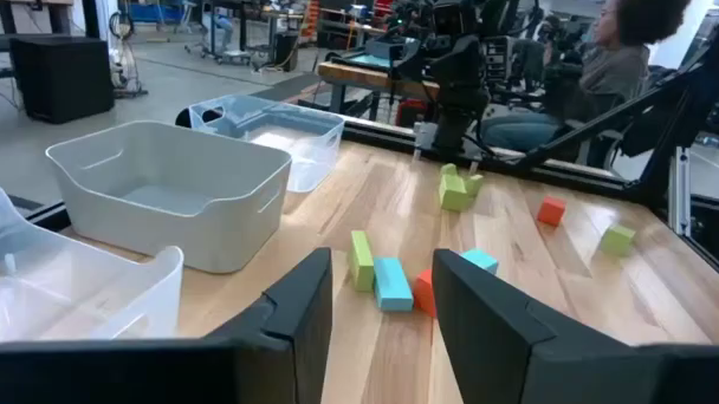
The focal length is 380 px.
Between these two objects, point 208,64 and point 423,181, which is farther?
point 208,64

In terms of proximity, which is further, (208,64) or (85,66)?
(208,64)

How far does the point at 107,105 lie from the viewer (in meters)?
3.350

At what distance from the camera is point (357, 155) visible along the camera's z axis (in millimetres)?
693

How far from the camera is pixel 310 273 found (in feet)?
0.290

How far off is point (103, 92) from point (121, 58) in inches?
37.97

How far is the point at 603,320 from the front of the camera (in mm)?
368

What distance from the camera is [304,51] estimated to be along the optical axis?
5087 mm

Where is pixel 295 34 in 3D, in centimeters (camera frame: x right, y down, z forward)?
(-79.2, -205.8, 468.9)

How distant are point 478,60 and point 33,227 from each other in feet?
1.778

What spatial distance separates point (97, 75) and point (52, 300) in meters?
3.664

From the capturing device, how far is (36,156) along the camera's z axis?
2389mm

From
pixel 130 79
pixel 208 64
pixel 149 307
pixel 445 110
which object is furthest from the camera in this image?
pixel 208 64

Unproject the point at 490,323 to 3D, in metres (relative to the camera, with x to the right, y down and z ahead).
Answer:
(0.024, 0.022, 0.070)

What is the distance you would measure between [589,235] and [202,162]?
1.732ft

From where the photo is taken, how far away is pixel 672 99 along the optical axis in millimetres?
623

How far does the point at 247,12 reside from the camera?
184.51 inches

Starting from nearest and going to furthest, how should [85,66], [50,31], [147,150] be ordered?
1. [147,150]
2. [85,66]
3. [50,31]

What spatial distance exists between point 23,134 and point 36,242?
325.2 cm

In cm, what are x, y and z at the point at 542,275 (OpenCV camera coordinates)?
(20.3, 8.2, 42.5)

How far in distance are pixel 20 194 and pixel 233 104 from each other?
2.054 metres

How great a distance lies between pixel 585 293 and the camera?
40.6cm

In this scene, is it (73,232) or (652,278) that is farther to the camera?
(652,278)
